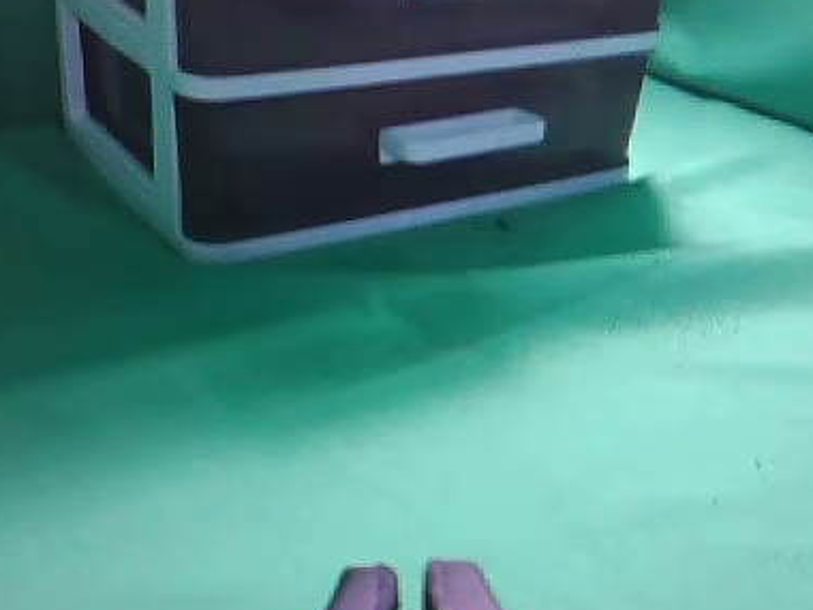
With the gripper opened to 6 in, will the drawer at pixel (277,165) fit between the fingers? Return a boolean. Answer: true
